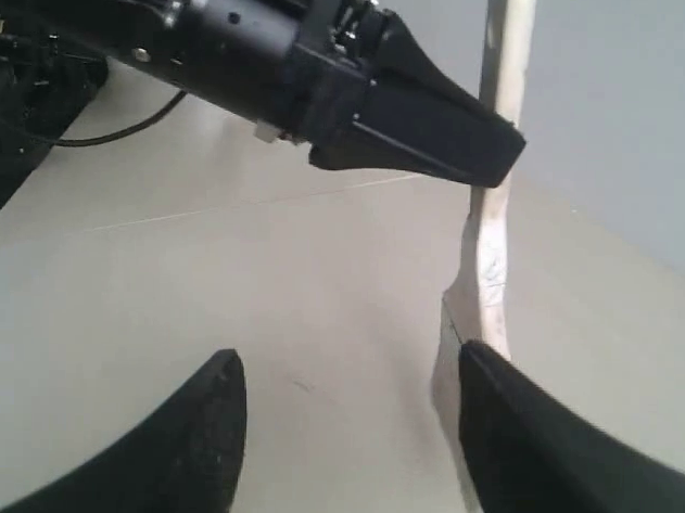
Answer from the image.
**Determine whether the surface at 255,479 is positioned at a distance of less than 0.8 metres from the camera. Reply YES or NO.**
YES

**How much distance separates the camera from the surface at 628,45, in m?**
Close to 0.502 metres.

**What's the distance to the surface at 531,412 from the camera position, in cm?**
Somewhere near 8.7 centimetres.

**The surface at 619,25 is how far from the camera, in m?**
Close to 0.508 metres.

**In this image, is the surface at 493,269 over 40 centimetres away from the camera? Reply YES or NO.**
NO

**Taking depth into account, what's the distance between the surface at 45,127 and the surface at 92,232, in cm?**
Just about 53.9 centimetres.

